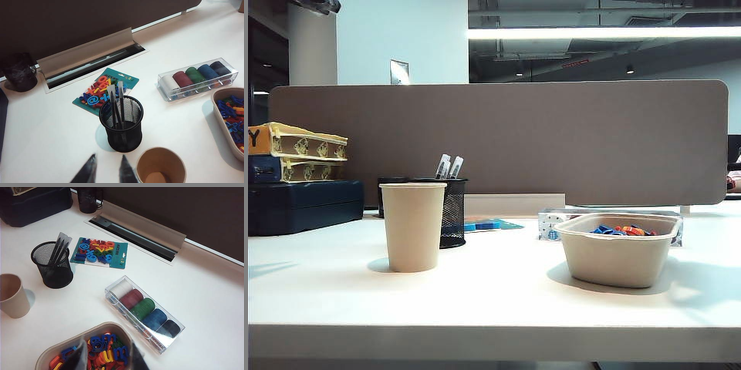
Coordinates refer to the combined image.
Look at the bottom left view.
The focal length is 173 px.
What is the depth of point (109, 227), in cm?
69.4
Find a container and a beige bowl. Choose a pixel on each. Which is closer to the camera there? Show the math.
Container: at (53, 266), depth ≈ 42.0 cm
Beige bowl: at (46, 357), depth ≈ 33.7 cm
Comparison: 33.7 < 42.0
Answer: beige bowl
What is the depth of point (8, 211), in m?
0.591
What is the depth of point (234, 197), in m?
0.486
